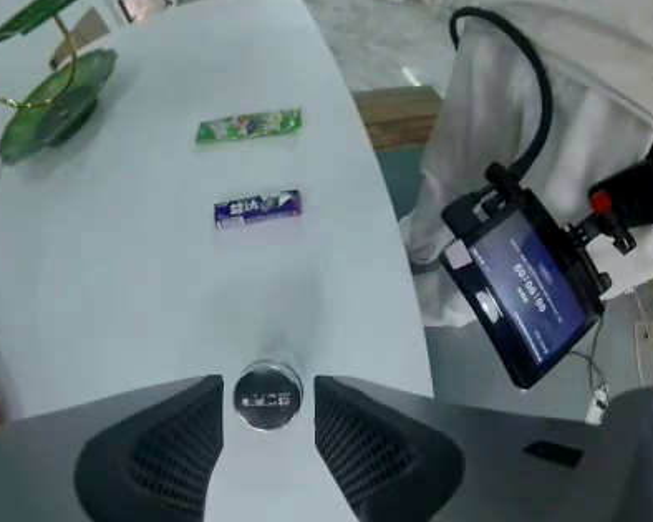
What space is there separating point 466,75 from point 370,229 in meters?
0.31

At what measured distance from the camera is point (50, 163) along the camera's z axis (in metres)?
0.21

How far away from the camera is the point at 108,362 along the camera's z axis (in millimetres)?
160

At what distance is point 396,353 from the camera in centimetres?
18.8

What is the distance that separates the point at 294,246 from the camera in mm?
205

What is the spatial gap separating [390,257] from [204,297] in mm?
156

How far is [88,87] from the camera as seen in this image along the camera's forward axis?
0.23m

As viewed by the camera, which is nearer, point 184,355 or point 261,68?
point 184,355

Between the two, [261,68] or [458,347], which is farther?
[458,347]

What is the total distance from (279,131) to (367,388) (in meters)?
0.24

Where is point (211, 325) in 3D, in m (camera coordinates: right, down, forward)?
(-0.090, 0.053, 0.181)

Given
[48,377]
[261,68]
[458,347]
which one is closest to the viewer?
[48,377]

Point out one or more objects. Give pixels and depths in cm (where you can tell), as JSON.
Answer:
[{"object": "green lotus-leaf dish", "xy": [53, 116], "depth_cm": 21.5}, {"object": "blue wrapper", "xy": [257, 207], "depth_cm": 20.2}, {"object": "small screen", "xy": [529, 292]}, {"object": "green wrapper", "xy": [247, 126], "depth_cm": 23.0}]

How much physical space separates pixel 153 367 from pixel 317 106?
1.003 ft

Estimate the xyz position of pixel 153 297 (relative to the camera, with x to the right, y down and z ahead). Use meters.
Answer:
(-0.147, 0.033, 0.181)

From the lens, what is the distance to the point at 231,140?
22.9 centimetres

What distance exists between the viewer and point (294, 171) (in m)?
0.23

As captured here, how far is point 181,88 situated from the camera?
25.4 cm
